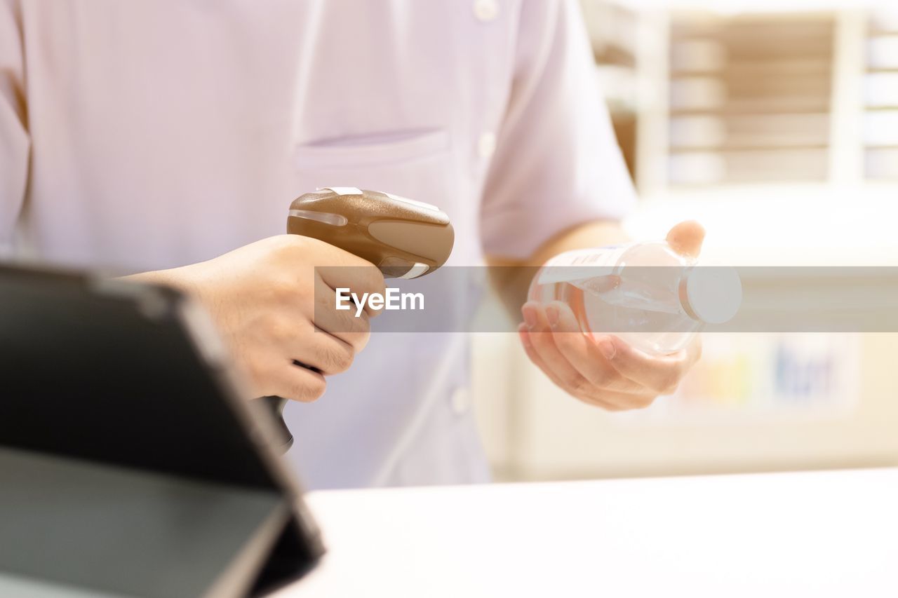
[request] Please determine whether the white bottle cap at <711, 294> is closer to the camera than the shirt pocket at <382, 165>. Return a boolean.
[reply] true
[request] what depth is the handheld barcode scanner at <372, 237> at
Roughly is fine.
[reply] 65 centimeters
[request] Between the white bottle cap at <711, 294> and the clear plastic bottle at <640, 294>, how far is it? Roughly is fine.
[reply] 9 centimeters
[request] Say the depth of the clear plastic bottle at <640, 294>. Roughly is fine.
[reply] 74 centimeters
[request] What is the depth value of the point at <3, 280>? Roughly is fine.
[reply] 45 centimeters
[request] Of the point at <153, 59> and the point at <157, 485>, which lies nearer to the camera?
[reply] the point at <157, 485>
